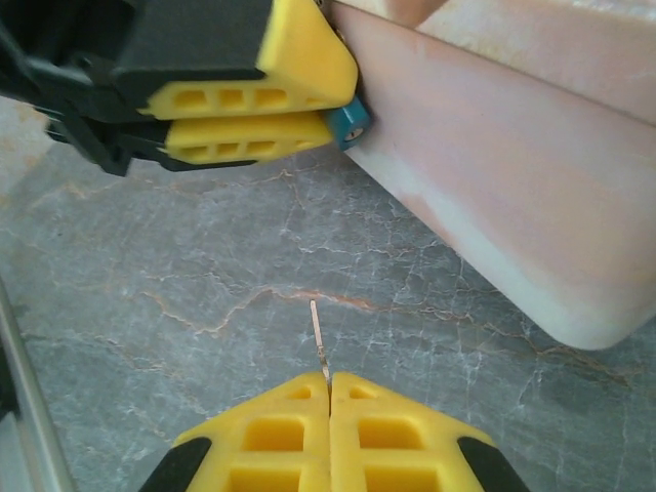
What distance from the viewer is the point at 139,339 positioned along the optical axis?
28.3 cm

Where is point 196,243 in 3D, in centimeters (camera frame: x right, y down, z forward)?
(-10.4, 0.1, 30.6)

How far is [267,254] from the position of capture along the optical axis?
26.6 centimetres

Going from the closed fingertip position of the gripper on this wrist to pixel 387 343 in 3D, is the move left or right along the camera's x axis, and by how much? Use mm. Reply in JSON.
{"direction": "right", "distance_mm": 27}

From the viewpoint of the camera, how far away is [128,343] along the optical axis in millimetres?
286

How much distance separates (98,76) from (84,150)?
0.046 meters

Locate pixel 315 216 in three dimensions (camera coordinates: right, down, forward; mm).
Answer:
(-11, -17, 263)

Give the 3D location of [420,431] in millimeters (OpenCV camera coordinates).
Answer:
(15, 32, 68)

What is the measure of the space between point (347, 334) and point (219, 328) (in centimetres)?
9.1

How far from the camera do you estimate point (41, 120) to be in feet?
1.932

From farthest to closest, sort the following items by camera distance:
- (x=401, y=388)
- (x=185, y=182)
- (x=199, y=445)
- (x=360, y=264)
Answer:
(x=185, y=182)
(x=360, y=264)
(x=401, y=388)
(x=199, y=445)

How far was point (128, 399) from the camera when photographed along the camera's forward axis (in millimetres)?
260

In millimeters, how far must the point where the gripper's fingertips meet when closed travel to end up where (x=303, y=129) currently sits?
90

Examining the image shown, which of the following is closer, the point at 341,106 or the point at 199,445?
the point at 199,445

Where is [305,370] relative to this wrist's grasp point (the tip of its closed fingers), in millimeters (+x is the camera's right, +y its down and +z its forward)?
(-14, 32, 118)

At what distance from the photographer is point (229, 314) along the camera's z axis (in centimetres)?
25.6

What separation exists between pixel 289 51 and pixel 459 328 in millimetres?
139

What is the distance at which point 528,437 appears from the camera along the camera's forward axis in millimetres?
154

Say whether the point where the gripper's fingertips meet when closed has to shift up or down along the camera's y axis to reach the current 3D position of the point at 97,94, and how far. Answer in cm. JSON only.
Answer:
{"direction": "up", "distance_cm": 7.4}

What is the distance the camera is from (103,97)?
0.349 ft

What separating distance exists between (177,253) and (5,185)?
0.469m

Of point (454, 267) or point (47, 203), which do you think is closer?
point (454, 267)

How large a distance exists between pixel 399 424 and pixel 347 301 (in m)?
0.148

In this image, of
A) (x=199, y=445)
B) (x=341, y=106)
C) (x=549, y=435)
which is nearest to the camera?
(x=199, y=445)

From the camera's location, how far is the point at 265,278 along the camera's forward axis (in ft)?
0.841

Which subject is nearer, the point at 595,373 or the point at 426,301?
the point at 595,373

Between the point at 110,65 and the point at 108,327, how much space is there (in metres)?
0.256
